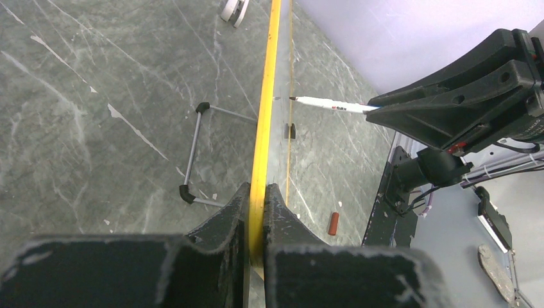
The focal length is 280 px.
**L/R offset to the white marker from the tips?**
Right: 88 millimeters

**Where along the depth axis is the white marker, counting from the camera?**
Approximately 282 millimeters

